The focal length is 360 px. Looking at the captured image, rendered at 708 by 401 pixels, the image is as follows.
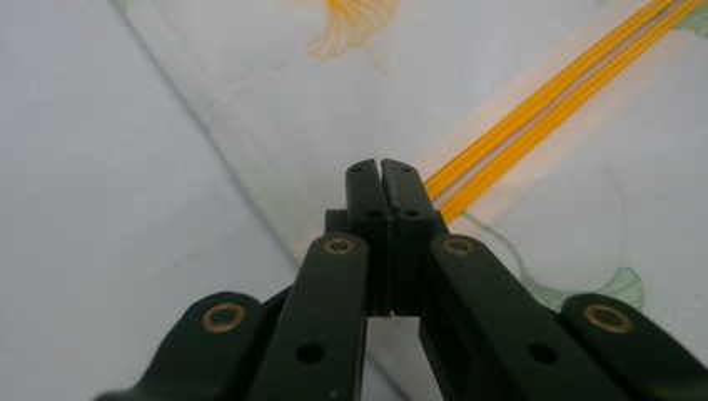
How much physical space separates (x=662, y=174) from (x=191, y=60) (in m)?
0.18

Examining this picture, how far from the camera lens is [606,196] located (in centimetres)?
12.7

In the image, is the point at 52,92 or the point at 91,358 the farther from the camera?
the point at 52,92

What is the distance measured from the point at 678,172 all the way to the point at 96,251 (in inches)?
8.21

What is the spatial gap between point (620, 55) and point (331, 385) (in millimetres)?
159

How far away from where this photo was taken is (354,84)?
0.14 m

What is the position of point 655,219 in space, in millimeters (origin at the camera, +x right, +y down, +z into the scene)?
(104, 7, 123)

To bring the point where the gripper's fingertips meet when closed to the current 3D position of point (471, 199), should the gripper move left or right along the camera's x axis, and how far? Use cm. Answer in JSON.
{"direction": "right", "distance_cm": 3.2}

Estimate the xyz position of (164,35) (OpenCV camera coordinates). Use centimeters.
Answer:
(-7.7, -6.7, 14.7)

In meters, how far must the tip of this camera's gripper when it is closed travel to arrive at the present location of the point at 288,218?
0.04

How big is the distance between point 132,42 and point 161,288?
10.2 cm

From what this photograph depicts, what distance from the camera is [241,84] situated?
14.2 centimetres

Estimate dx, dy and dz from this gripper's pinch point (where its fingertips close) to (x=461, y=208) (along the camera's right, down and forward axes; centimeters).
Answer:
(2.8, -0.4, 1.7)

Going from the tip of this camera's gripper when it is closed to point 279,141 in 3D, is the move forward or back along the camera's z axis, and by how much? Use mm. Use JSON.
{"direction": "forward", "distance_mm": 24}

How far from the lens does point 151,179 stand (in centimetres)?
13.5

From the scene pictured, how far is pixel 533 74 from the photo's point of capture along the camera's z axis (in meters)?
0.14

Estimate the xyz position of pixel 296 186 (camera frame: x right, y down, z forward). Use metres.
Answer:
(-0.020, -0.005, 0.133)

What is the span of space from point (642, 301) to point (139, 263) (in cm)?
17.2

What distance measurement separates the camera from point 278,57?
0.468ft

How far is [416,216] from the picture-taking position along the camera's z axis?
0.08 metres

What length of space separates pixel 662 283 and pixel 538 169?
0.05 meters

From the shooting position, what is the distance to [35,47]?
0.15 metres

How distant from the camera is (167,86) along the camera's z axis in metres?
0.14
